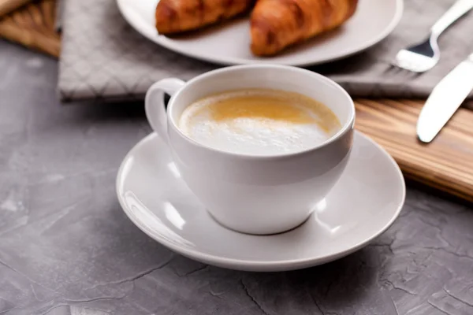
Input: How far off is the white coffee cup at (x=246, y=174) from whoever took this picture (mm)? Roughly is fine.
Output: roughly 524 millimetres
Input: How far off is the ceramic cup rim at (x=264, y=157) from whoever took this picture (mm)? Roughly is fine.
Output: roughly 518 millimetres
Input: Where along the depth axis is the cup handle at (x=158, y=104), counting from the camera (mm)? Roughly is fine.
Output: roughly 604 millimetres
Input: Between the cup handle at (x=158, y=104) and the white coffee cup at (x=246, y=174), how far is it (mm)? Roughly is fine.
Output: roughly 102 millimetres
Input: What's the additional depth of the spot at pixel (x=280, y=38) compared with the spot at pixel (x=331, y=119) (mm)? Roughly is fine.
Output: roughly 147 millimetres
